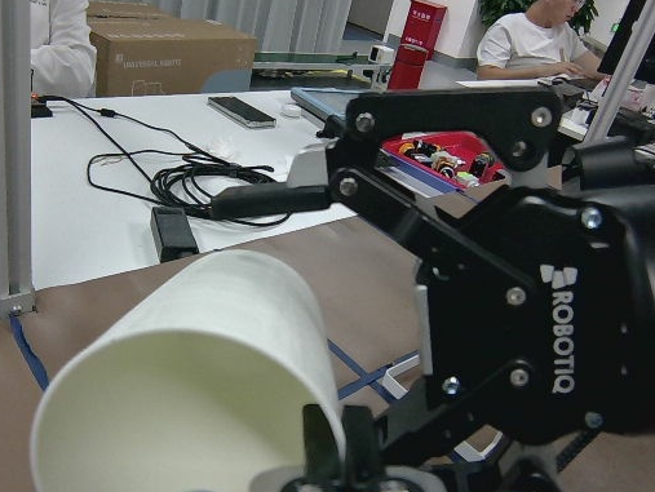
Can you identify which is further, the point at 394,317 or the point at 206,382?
the point at 394,317

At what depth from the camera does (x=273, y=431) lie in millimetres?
195

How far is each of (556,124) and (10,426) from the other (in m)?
0.413

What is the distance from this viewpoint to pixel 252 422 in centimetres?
19.7

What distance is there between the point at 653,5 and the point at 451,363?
3.901 ft

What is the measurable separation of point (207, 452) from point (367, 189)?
0.096 metres

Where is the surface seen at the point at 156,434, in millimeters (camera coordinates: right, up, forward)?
(-52, -58, 183)

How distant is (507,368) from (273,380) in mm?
74

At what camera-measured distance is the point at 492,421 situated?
0.617 ft

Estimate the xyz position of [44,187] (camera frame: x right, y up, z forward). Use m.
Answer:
(-0.416, 0.085, 0.860)

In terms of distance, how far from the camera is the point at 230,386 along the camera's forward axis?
0.200 m

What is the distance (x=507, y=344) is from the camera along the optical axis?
0.182 metres

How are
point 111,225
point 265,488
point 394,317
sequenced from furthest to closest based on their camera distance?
point 111,225, point 394,317, point 265,488

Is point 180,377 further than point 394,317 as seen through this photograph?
No

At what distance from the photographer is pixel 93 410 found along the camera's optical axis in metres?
0.169

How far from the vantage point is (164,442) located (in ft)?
0.604

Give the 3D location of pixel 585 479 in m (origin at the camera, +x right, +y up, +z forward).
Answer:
(0.214, -0.194, 0.515)

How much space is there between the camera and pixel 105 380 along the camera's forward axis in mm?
172

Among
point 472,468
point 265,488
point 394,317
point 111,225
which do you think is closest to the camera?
point 265,488

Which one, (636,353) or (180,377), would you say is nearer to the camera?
(636,353)

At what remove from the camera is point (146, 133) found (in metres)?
1.115

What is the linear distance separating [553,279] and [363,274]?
0.537m
